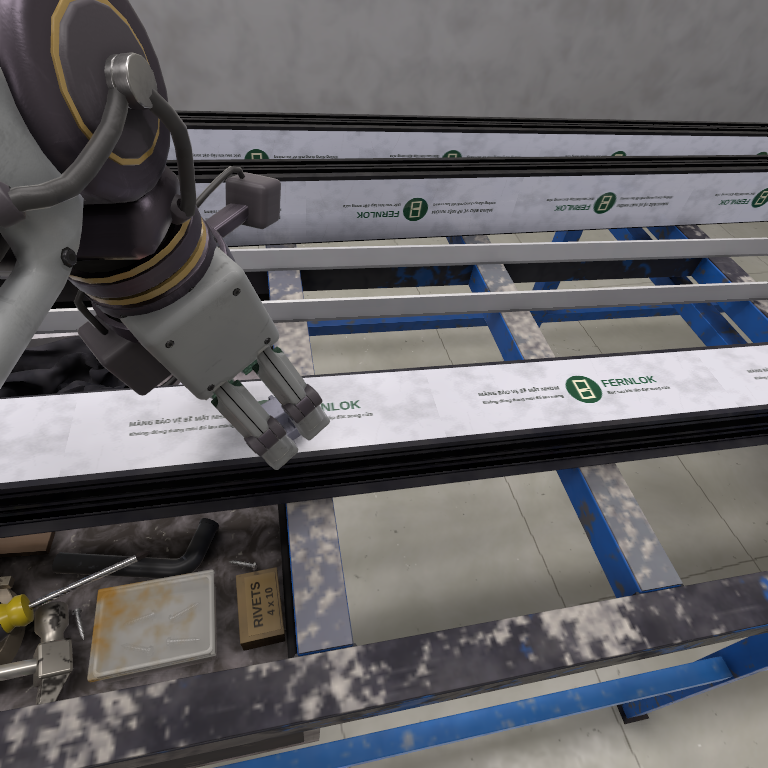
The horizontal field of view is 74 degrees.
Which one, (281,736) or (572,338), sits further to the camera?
(572,338)

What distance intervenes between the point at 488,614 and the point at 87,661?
0.917 metres

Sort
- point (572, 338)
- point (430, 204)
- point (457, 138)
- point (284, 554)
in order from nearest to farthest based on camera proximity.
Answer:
point (284, 554)
point (430, 204)
point (457, 138)
point (572, 338)

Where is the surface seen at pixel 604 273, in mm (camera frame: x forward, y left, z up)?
(756, -325, 163)

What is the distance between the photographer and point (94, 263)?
0.204 m

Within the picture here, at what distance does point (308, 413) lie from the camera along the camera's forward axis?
1.057 feet

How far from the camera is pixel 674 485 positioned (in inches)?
56.64

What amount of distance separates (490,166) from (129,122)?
0.600m

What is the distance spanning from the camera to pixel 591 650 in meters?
0.378

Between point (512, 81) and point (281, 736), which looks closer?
point (281, 736)

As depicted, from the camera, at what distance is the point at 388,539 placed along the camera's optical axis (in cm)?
124.4

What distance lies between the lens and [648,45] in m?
2.016

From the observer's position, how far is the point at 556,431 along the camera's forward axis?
1.449 ft

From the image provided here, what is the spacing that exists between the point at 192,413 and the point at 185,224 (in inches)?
8.95

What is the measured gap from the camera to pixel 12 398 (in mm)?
404

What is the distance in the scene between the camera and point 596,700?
73.5 cm

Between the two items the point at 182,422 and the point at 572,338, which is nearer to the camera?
the point at 182,422

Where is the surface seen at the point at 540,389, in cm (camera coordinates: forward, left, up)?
(47.1, -14.4, -0.5)

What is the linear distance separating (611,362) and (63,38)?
0.485 meters

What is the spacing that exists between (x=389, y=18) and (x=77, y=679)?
6.731 ft

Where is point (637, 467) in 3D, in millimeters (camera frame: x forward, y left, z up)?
(1467, -725, -239)

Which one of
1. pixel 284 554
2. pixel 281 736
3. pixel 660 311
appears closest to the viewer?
pixel 281 736

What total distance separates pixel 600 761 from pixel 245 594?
93.8 centimetres
